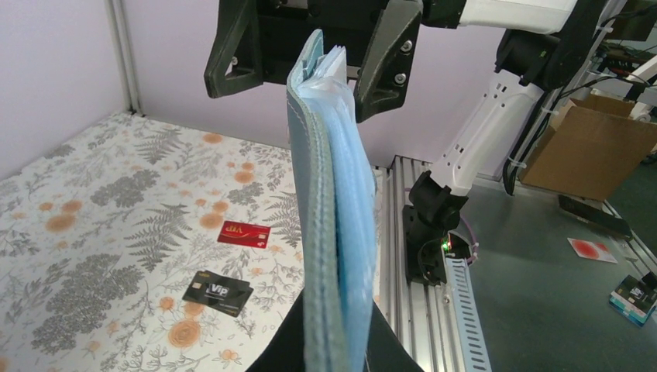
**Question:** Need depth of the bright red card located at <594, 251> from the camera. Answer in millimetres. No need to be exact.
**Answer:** 727 mm

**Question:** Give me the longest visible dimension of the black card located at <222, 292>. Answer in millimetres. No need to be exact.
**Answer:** 90 mm

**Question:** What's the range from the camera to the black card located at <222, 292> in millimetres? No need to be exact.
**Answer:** 503 mm

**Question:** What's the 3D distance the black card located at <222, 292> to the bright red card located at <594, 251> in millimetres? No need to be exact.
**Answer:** 775 mm

